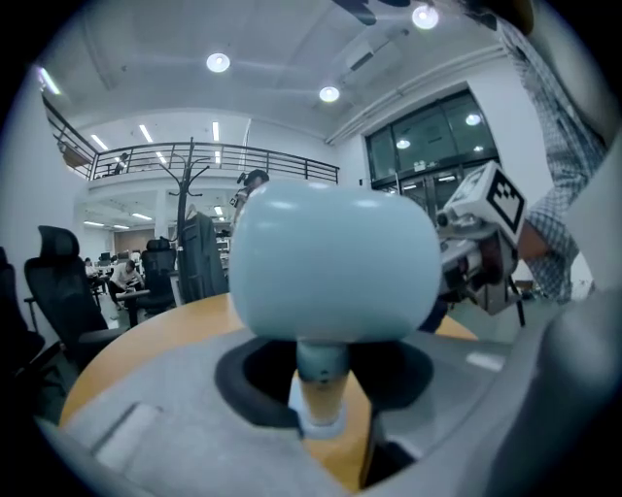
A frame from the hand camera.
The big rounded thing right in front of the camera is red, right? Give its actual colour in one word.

Blue

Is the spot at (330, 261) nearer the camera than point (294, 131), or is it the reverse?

the spot at (330, 261)

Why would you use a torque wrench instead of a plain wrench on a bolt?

It lets you tighten the bolt to a set torque so you don't over- or under-tighten it.

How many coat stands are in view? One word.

One

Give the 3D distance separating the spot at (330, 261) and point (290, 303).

about 2 centimeters

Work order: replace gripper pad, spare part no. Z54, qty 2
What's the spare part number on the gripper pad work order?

The spare part number is Z54.

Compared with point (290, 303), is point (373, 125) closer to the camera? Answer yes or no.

no

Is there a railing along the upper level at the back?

Yes, a dark one.

